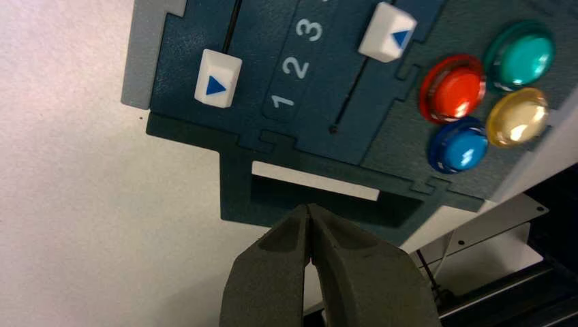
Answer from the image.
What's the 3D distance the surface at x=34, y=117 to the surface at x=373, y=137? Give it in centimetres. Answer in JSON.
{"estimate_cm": 20.8}

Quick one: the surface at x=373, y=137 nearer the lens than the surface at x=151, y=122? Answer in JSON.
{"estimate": false}

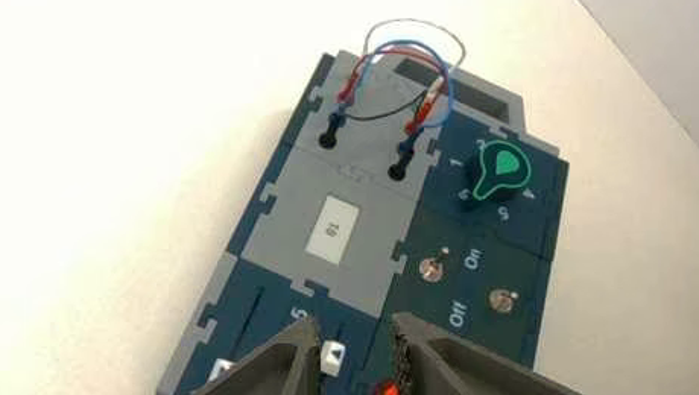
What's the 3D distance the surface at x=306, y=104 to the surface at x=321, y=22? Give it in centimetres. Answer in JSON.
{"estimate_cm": 18.1}

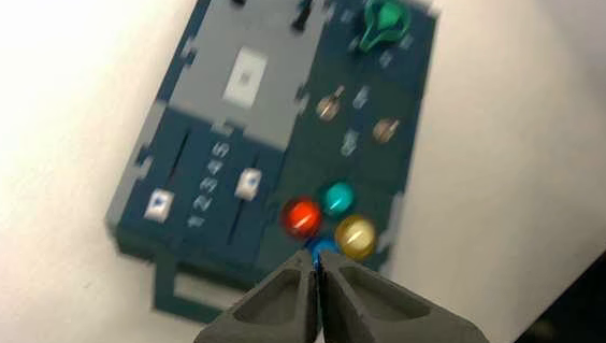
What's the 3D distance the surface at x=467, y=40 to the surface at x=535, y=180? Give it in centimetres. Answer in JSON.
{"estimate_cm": 18.6}

